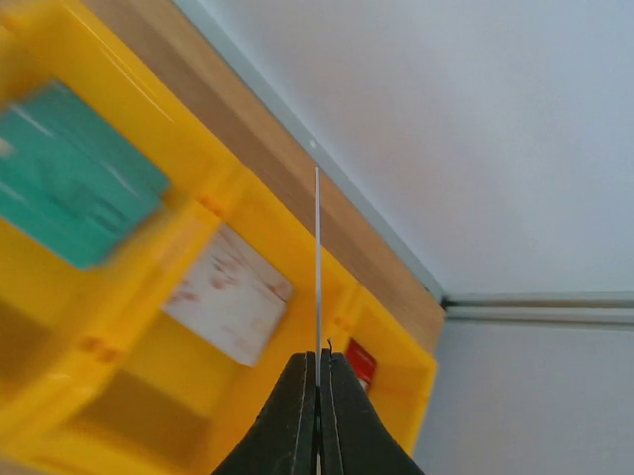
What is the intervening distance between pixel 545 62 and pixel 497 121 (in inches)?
2.12

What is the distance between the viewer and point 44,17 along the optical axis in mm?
169

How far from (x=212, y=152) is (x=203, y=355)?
0.469ft

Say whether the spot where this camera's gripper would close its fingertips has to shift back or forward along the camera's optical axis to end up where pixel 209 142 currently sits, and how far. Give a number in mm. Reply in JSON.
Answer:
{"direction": "forward", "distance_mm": 121}

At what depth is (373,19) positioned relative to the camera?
278mm

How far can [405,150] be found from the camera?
36.3cm

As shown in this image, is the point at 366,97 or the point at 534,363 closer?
the point at 366,97

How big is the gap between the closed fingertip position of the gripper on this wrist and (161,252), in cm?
12.2

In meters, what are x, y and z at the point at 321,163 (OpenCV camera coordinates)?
(0.007, -0.072, 0.397)

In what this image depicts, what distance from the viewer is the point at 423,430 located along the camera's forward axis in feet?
1.465

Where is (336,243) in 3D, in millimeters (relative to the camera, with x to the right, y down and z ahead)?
(21, 9, 378)

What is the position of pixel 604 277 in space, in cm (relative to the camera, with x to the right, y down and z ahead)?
(29.0, 4.3, 38.4)

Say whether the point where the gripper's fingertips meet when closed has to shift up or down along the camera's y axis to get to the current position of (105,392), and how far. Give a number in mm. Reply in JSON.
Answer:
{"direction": "down", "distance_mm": 60}

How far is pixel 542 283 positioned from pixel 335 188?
0.257 metres

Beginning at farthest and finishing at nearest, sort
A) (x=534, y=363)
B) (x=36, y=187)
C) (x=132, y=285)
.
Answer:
(x=534, y=363), (x=36, y=187), (x=132, y=285)

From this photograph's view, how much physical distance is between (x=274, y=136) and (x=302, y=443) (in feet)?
1.048

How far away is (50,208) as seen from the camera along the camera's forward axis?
209 millimetres

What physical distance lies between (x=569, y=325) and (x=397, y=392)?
0.229 m

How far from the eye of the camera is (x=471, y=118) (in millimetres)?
309

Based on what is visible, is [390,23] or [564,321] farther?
[564,321]

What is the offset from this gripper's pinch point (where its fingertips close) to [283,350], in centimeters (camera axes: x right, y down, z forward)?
(-2.2, 4.7, 17.4)

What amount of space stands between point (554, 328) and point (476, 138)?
0.255 meters

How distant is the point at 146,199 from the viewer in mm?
244

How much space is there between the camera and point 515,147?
1.027 feet

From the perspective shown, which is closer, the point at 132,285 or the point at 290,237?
the point at 132,285

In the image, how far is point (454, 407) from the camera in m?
0.445

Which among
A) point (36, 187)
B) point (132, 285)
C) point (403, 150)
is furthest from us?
point (403, 150)
